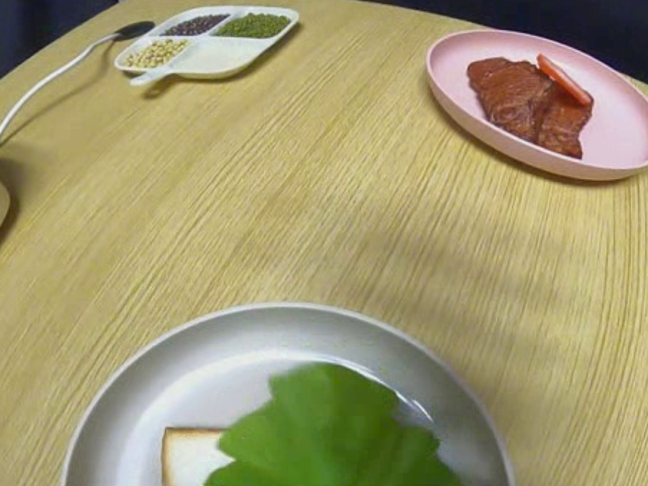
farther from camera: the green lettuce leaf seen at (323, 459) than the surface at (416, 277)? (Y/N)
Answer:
N
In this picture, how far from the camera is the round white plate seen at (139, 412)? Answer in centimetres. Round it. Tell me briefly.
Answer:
Somewhere near 20cm.
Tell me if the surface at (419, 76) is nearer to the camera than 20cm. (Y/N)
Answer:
N
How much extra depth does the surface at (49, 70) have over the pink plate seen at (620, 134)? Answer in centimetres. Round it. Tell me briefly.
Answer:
I'd say 15cm.
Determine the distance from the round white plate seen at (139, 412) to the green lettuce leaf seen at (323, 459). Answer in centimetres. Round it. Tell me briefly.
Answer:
10cm
